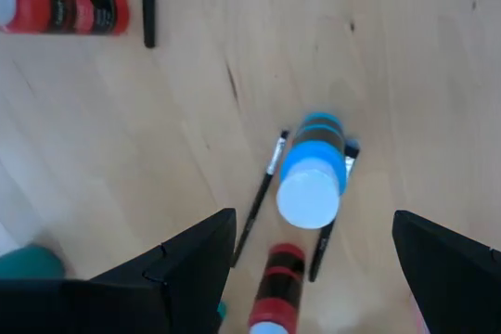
Q1. If the photo were rotated 180 degrees, which side of the white cap @ (308, 195) would the red bottle @ (18, 17) be on, left or right?
A1. right

Q2. If the red bottle @ (18, 17) rolls and bumps the white cap @ (308, 195), does the white cap @ (308, 195) get pushed right or left as the camera sees it?
A2. right

Q3. Cutting away the image from the top down, is the white cap @ (308, 195) gone before the red bottle @ (18, 17)?
A3. no

